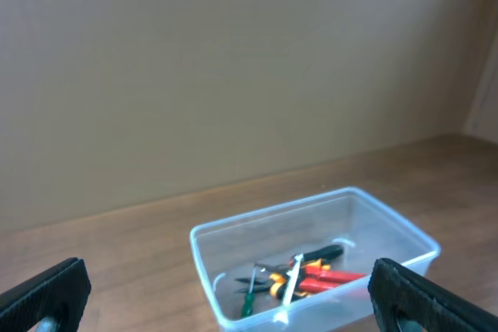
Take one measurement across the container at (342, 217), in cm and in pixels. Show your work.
Real size ≈ 31.0 cm
Opposite edges: (205, 293), (427, 235)
Apparent size = √((427 - 205)² + (293 - 235)²) = 229 px
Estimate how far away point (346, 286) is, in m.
0.346
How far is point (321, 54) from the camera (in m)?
0.704
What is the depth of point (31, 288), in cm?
7.1
